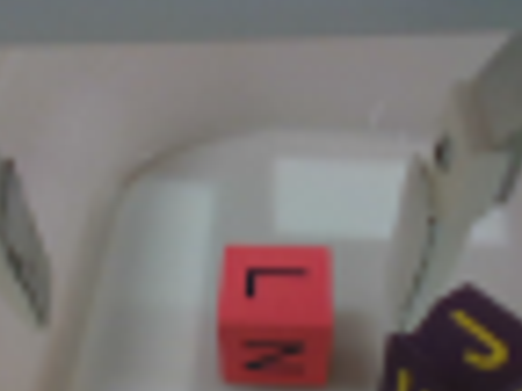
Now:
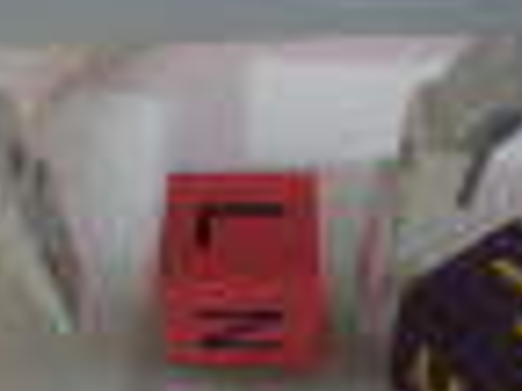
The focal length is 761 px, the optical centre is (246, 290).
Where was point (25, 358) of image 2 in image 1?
[114, 376]
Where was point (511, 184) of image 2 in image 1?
[475, 257]
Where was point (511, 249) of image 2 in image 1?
[464, 303]
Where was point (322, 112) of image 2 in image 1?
[334, 198]
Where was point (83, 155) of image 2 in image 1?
[152, 227]
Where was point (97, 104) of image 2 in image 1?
[162, 189]
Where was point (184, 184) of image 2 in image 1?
[236, 253]
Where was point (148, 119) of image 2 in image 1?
[201, 201]
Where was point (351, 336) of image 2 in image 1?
[353, 366]
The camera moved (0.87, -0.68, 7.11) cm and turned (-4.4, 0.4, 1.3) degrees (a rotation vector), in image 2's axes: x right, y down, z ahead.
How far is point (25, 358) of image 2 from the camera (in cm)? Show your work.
Same point in image 1: (114, 376)
Lens distortion: small
With the camera's turn undone = (114, 376) rotated by (4.4, -0.4, -1.3) degrees = (111, 320)
Parallax in x = 111 - 25 = 86 px
Pixels from centre = 111 - 246 = -135 px
Depth = (focal length * move right - pixels from centre * move ahead) / parallax = (761 * 0.87 - (-135) * 7.11) / 86 = (662.07 - (-959.85)) / 86 = 1621.92 / 86 = 18.9 cm
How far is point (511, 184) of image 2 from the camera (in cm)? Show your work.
Same point in image 1: (475, 257)
Lens distortion: small
With the camera's turn undone = (475, 257) rotated by (4.4, -0.4, -1.3) degrees = (469, 193)
Parallax in x = 469 - 511 = -42 px
Pixels from centre = 469 - 246 = 223 px
Depth = (focal length * move right - pixels from centre * move ahead) / parallax = (761 * 0.87 - 223 * 7.11) / (-42) = (662.07 - 1585.53) / (-42) = -923.46 / (-42) = 22.0 cm
